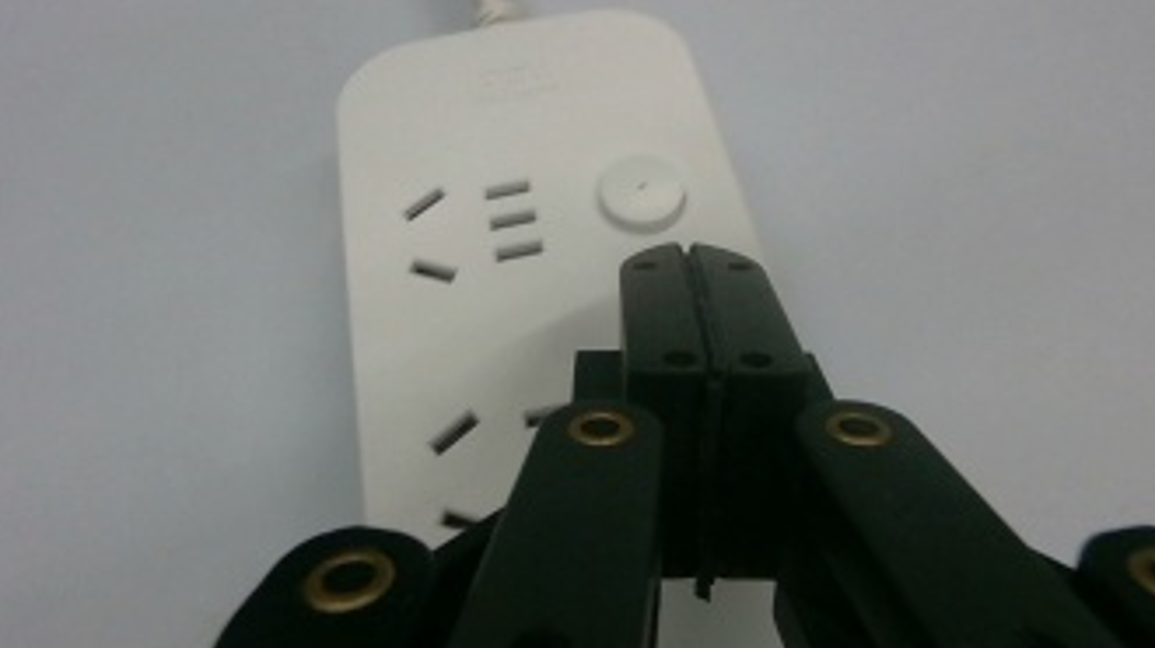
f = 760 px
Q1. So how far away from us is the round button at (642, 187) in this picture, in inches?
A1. 5.2 in.

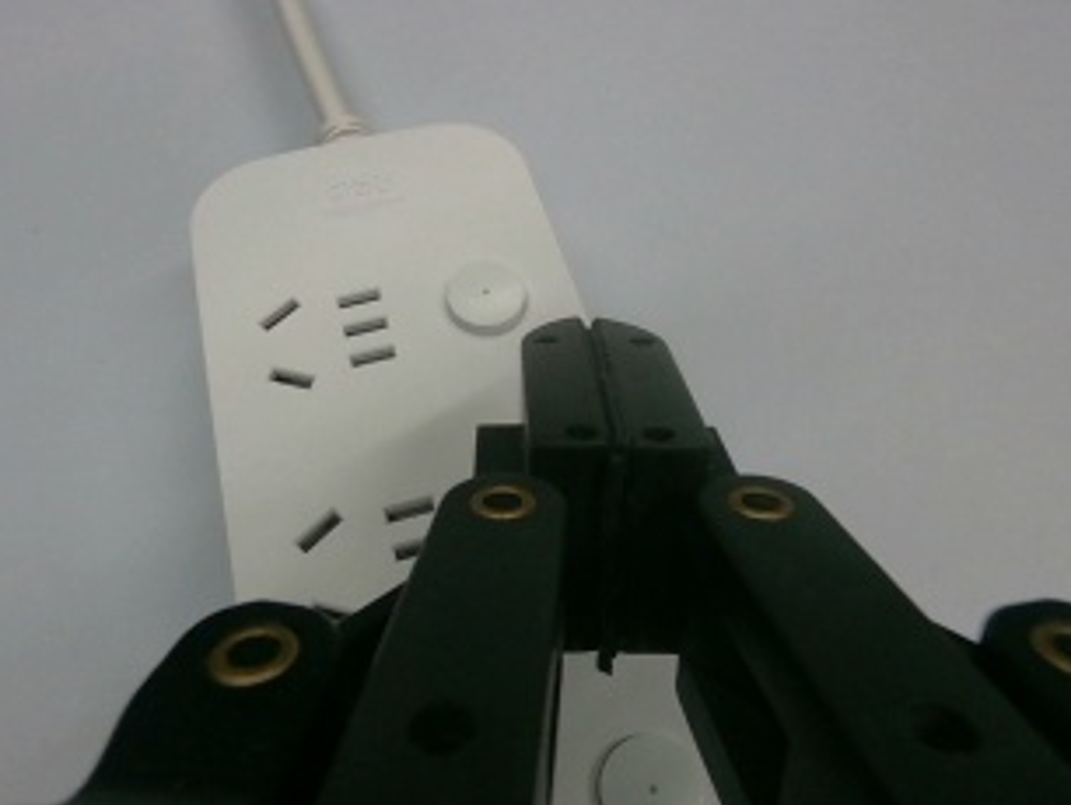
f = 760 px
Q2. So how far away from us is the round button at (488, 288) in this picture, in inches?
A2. 5.6 in.

